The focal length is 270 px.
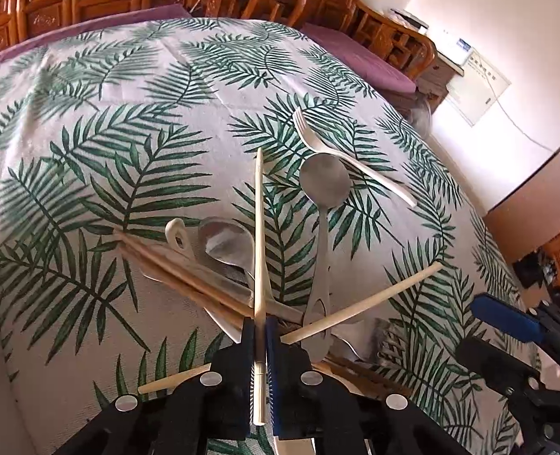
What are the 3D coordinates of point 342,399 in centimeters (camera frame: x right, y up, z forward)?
(1.9, -4.8, 6.5)

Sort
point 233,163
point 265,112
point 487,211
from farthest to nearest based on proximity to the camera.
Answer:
1. point 487,211
2. point 265,112
3. point 233,163

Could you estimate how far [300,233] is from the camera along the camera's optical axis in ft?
0.617

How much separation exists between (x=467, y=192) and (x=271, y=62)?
1.587m

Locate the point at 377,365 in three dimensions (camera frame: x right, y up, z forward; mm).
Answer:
(65, -87, 152)

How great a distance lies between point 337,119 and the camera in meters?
0.295

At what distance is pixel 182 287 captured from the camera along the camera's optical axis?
13.6 cm

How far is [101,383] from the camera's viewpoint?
98 millimetres

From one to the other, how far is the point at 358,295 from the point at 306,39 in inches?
20.86

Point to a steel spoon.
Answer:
(325, 182)

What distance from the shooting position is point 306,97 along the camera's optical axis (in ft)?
0.991

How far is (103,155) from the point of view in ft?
0.555

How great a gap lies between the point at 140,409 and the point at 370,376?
13.3 centimetres

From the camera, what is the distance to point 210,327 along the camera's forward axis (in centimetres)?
13.4

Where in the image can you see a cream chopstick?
(260,240)

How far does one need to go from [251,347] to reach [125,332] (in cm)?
7.4

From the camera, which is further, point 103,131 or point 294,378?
point 103,131

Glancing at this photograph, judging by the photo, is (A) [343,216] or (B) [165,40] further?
(B) [165,40]

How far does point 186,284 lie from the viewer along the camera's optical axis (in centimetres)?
13.8
